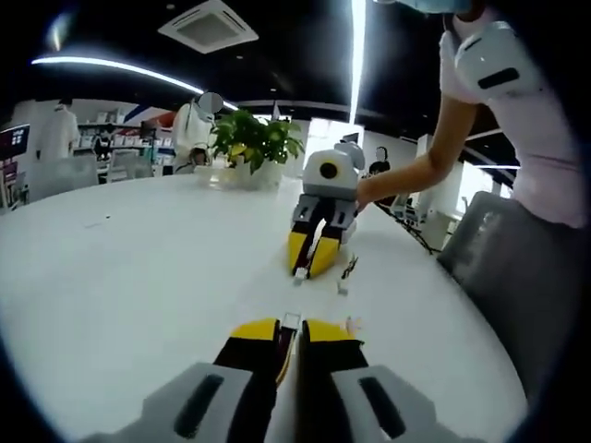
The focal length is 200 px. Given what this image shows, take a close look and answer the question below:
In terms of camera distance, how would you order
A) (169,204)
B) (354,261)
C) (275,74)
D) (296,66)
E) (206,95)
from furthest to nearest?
(275,74)
(296,66)
(206,95)
(169,204)
(354,261)

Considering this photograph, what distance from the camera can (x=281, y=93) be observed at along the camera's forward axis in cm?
399.1

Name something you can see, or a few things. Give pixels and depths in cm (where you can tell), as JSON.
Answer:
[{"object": "potted plant", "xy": [247, 148], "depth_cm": 60.7}, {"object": "white table", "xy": [139, 269], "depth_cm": 14.6}, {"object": "white plug", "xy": [299, 274], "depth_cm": 18.8}, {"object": "grey chair", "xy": [503, 278]}]

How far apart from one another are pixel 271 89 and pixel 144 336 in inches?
199.22

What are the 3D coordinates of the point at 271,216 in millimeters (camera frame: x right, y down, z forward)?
(-49, -27, 408)

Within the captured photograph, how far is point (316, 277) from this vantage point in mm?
201

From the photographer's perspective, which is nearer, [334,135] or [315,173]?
[315,173]

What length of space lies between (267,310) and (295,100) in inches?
210.95

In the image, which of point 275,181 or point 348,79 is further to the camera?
point 348,79

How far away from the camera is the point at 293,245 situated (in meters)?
0.207

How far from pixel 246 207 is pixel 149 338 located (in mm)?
394

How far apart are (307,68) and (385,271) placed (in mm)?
4020

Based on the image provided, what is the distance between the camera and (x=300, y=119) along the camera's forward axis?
16.808 feet

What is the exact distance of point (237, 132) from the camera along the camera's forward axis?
610mm

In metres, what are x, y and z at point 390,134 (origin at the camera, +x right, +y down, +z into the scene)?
(2.741, -2.713, 4.606)

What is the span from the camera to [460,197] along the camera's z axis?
10.462 ft

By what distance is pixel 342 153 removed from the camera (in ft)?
0.766

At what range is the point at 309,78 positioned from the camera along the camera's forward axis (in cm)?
315.0
